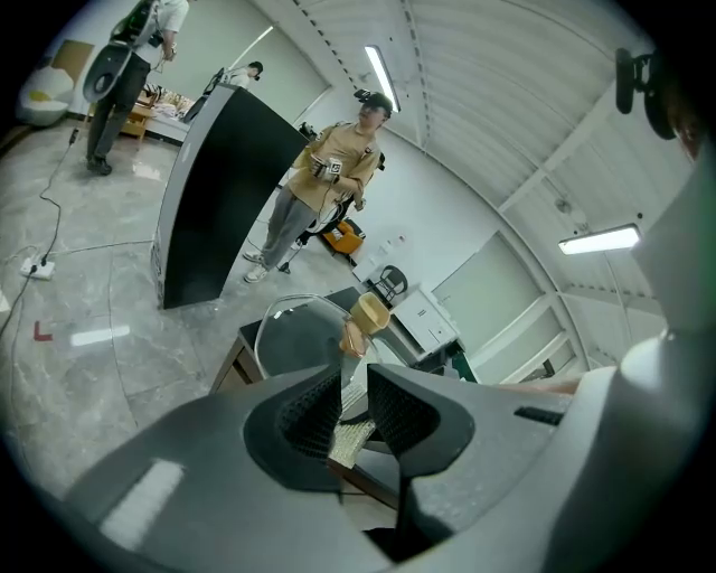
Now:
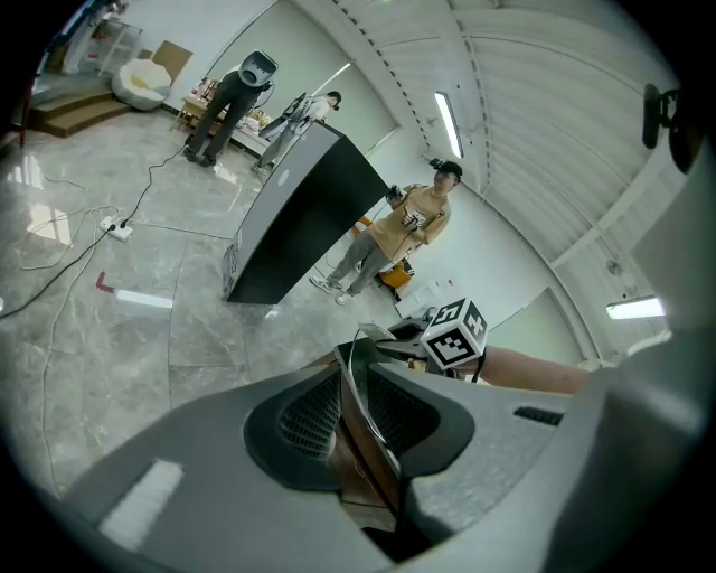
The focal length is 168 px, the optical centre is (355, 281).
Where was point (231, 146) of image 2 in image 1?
[147, 139]
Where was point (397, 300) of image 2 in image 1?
[353, 265]
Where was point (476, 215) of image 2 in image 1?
[418, 169]
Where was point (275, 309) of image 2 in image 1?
[219, 303]
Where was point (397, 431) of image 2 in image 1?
on the gripper
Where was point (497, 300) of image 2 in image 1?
[449, 248]
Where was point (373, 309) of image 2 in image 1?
[329, 280]
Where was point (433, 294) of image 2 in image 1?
[387, 253]
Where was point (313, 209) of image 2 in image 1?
[221, 178]
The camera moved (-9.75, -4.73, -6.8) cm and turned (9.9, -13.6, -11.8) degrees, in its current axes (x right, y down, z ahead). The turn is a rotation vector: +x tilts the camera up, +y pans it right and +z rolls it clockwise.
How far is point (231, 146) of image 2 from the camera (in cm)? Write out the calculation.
Match in image 1: (147, 139)
Lens distortion: too large to triangulate
Estimated depth ≈ 202.0 cm
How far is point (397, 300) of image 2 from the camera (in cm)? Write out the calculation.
Match in image 1: (353, 265)
Lens distortion: small
Corrected for the turn = (353, 265) rotated by (-9.9, 13.6, 11.8) degrees = (394, 298)
Shift in x = 394 - 397 = -3 px, too small to triangulate
Estimated depth ≈ 351.7 cm
